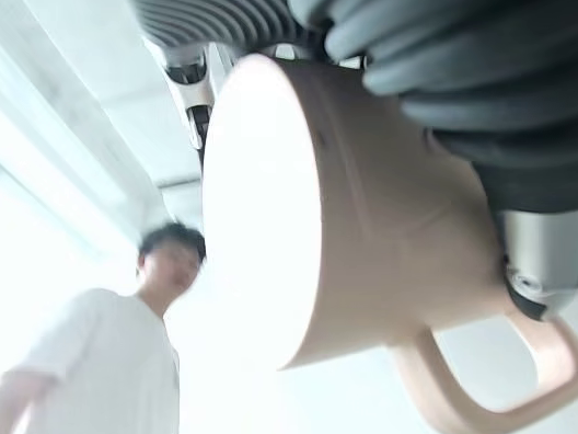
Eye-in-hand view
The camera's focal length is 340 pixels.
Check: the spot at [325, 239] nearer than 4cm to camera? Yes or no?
no
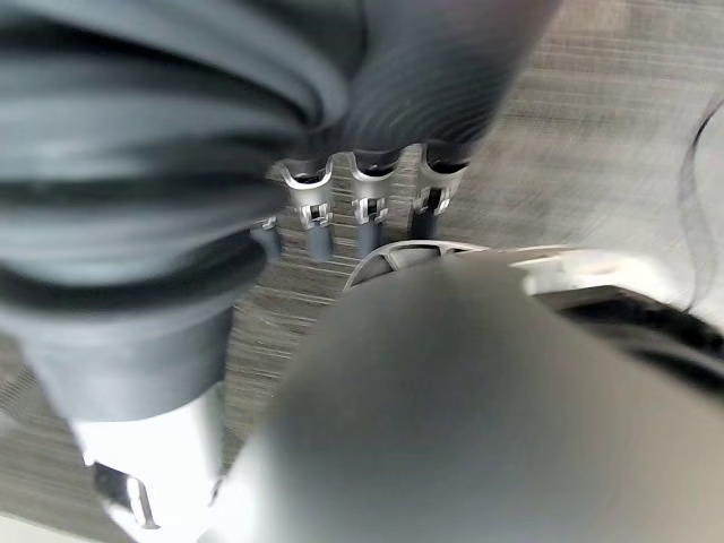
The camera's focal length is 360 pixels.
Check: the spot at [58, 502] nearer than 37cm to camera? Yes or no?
no
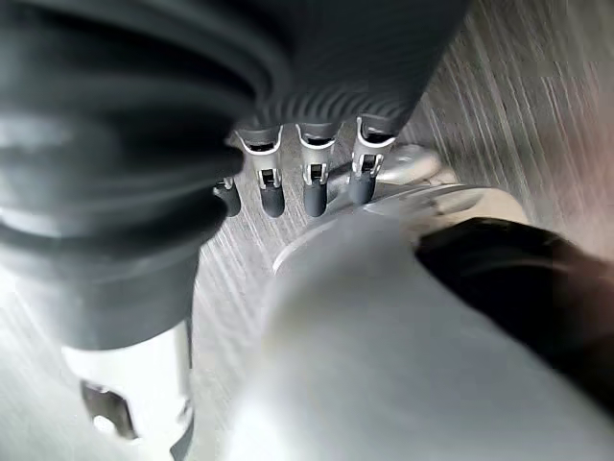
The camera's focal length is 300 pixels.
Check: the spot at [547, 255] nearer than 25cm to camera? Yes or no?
yes
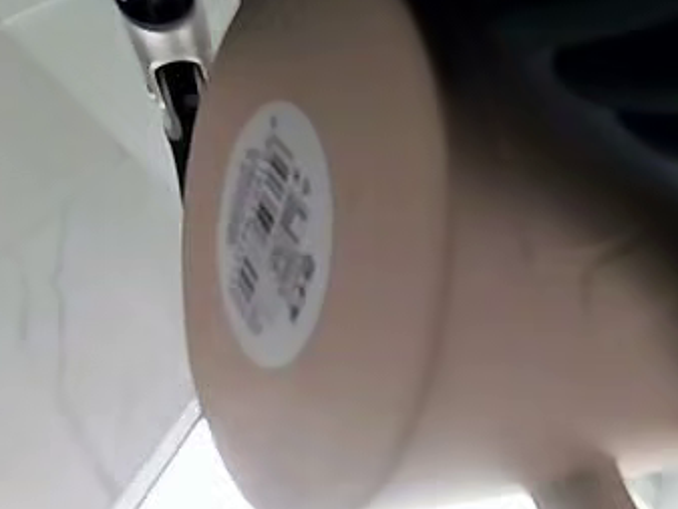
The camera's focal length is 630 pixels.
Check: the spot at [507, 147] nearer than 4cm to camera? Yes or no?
no
